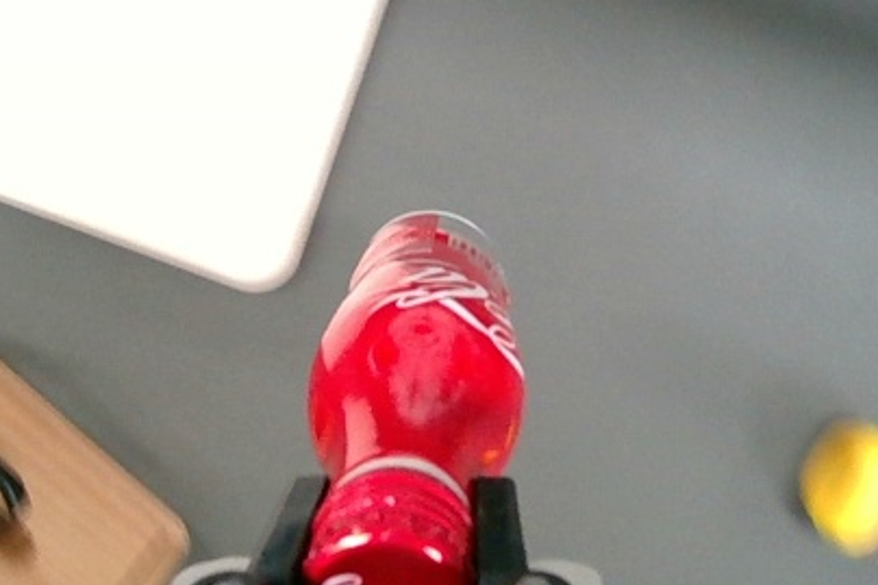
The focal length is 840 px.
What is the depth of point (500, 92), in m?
0.56
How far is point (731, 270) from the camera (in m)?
0.57
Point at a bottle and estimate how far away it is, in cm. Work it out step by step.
Pixel: (416, 368)
Edges: (313, 444), (511, 451)
Size in pixels = sqrt((511 - 313)^2 + (451 - 444)^2) = 198 px
Physical size: about 3.9 cm
Depth = focal length * physical size / size in pixels = 840 * 3.9 / 198 = 16.5 cm
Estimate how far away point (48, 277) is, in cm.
58.6
